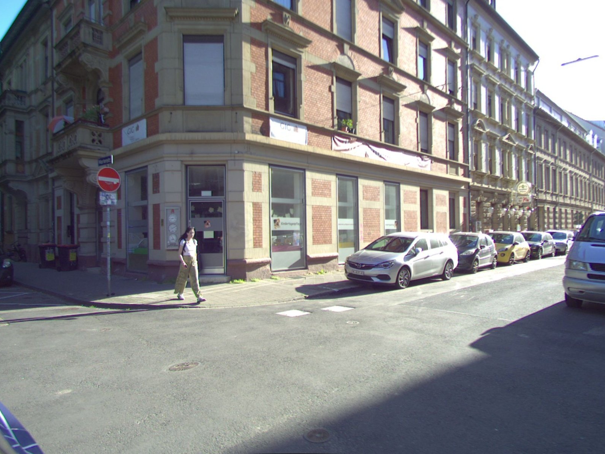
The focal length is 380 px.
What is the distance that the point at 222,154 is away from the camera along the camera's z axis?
11087 mm

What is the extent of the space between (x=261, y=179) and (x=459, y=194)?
46.2 feet

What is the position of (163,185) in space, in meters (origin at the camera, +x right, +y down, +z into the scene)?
(-4.07, -1.18, 11.02)

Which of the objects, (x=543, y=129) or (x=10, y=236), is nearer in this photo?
(x=10, y=236)

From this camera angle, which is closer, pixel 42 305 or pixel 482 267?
pixel 42 305

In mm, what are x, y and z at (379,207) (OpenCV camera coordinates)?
(3224, -794, 15921)

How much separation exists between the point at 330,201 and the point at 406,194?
5285mm

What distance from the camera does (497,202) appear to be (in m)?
25.3

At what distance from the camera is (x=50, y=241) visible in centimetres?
1797

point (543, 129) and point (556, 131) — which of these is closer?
point (543, 129)

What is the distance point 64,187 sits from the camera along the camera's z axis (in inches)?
572

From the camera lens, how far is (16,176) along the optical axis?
19.6m

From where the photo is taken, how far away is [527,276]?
11.3 m

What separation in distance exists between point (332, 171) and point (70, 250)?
10.8 metres

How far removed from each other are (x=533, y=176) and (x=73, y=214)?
32.8 m

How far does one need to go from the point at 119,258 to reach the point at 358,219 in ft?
28.9

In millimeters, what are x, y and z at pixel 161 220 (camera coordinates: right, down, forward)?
(-4152, -191, 11063)

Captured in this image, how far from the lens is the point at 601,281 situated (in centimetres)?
623

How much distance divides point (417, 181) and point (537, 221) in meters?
18.9

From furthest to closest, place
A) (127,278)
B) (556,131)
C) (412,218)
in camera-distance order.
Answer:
(556,131) → (412,218) → (127,278)

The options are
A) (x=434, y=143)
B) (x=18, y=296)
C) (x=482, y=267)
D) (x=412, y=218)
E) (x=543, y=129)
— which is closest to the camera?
(x=18, y=296)

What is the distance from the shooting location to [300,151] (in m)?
12.8

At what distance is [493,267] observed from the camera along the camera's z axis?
48.9 ft
